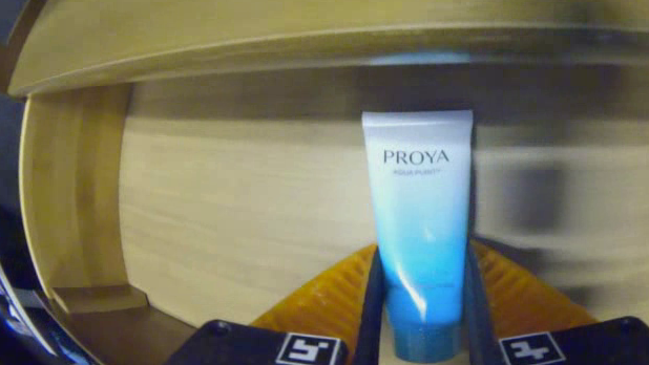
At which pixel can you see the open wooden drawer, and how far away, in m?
(242, 206), 0.201 m

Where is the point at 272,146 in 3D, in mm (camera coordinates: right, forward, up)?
(-30, 192, 22)

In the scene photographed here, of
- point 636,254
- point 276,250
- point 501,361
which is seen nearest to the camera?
point 501,361

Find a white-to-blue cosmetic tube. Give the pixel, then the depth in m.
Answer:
(420, 216), 0.125 m

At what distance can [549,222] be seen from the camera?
0.129 metres

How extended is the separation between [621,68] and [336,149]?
158 millimetres

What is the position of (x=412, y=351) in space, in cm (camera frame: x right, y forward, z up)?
(3.1, 13.5, -9.2)

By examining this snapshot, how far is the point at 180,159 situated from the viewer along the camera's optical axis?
225 millimetres

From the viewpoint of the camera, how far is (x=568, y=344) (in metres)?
0.058

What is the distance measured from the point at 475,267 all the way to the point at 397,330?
52 mm

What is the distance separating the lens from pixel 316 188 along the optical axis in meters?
0.181

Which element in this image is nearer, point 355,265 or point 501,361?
point 501,361

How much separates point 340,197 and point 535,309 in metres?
0.112

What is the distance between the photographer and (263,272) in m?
0.196

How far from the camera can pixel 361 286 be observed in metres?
0.121

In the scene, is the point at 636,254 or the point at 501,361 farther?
the point at 636,254

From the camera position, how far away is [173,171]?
0.228 m

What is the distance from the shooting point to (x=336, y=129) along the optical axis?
0.176 m
